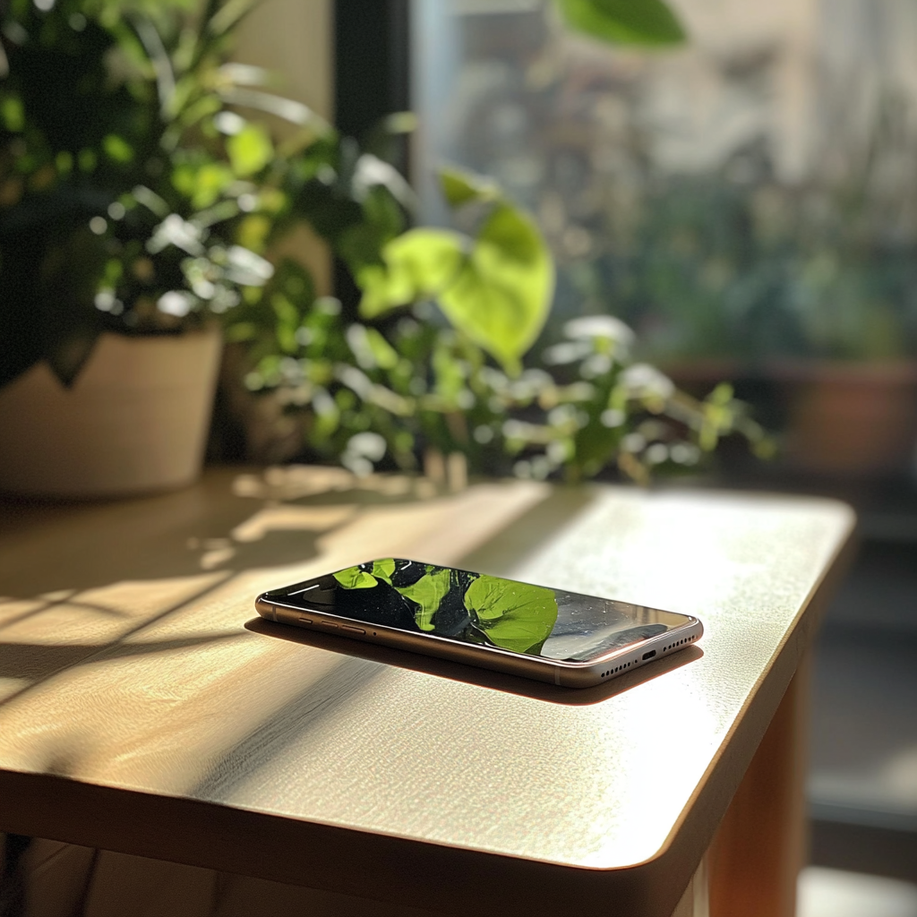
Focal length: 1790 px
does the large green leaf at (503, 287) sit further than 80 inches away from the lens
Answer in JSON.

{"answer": false}

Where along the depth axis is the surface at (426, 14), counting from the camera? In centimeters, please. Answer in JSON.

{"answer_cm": 115.1}

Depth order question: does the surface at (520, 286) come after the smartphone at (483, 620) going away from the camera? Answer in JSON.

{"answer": true}

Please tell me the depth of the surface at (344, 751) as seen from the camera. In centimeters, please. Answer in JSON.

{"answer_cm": 50.0}

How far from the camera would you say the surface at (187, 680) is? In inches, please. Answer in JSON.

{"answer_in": 21.7}

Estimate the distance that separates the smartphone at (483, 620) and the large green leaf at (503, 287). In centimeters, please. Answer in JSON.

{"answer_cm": 38.0}

